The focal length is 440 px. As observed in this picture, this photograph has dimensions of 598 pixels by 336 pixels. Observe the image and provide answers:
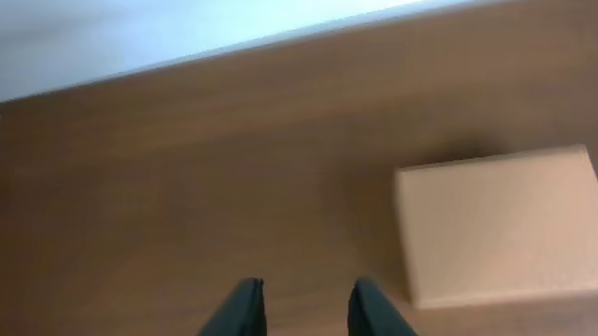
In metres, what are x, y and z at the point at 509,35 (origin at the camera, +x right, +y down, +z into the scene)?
(0.312, -0.197, 0.620)

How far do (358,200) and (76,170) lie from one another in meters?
0.425

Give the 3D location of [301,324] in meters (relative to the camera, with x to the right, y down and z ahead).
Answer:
(0.003, 0.186, 0.525)

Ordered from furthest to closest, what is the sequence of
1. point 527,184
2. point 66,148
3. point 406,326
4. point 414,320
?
1. point 66,148
2. point 414,320
3. point 527,184
4. point 406,326

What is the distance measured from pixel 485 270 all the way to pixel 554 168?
5.17 inches

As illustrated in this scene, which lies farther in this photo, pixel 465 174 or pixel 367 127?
pixel 367 127

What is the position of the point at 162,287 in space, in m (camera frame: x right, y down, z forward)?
(-0.176, 0.153, 0.572)

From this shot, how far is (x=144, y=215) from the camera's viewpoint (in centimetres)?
61.5

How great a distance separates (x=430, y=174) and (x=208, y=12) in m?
0.391

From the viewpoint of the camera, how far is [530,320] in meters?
0.482

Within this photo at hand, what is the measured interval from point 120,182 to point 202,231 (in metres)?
0.153

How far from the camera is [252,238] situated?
0.575 metres

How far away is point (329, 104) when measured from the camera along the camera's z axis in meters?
0.628

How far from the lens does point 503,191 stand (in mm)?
438

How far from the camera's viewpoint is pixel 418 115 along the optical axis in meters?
0.598

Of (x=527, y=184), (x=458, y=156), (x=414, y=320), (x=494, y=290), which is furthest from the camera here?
(x=458, y=156)

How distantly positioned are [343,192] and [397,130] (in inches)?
4.57

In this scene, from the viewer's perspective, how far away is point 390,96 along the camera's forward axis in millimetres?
617

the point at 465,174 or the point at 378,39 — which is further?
the point at 378,39

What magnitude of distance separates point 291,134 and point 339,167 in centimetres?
8.8

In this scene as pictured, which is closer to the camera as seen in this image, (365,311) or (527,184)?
(365,311)

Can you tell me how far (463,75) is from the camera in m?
0.609

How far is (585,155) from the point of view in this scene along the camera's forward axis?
0.437 meters
